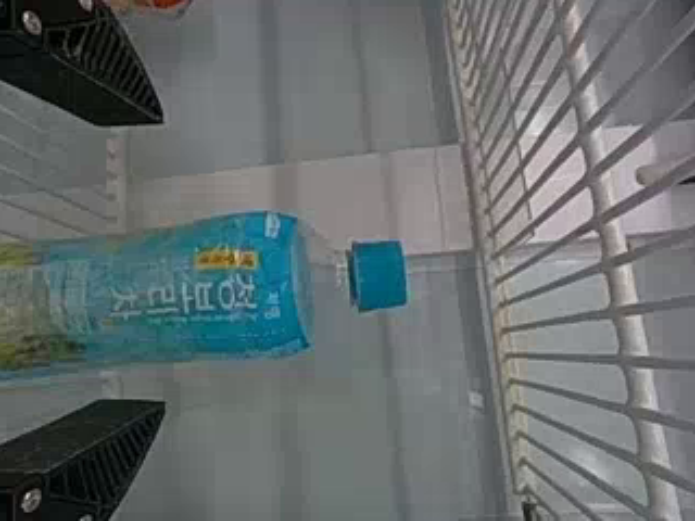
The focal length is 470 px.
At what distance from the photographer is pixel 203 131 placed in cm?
39.0

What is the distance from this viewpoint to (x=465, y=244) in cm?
35.2

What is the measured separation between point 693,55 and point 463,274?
249 millimetres

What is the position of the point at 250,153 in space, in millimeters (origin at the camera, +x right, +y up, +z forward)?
(-80, 88, 385)

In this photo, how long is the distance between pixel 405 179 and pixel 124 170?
0.724 ft

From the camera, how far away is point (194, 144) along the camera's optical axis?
0.39 meters

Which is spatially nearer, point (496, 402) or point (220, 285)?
point (220, 285)

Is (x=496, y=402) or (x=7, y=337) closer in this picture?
(x=7, y=337)

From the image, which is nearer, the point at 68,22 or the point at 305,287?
the point at 68,22

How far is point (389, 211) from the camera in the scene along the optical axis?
0.36 metres

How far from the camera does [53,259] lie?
0.664ft

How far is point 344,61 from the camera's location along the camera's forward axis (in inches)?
15.49

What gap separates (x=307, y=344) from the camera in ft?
0.67

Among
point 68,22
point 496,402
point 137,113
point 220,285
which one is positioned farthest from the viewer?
point 496,402

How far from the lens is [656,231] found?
340 mm

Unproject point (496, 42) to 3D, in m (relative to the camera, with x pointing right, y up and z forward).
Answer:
(0.091, 0.134, 0.288)

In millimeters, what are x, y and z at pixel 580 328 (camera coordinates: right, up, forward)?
(167, -49, 341)

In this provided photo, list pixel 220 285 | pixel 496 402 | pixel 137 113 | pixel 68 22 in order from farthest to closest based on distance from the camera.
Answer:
pixel 496 402
pixel 220 285
pixel 137 113
pixel 68 22

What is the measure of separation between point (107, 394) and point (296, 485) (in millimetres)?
151

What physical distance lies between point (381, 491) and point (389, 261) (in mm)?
211

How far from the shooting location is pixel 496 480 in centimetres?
33.1

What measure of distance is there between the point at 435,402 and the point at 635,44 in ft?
1.04

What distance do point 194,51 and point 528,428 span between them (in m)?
0.40
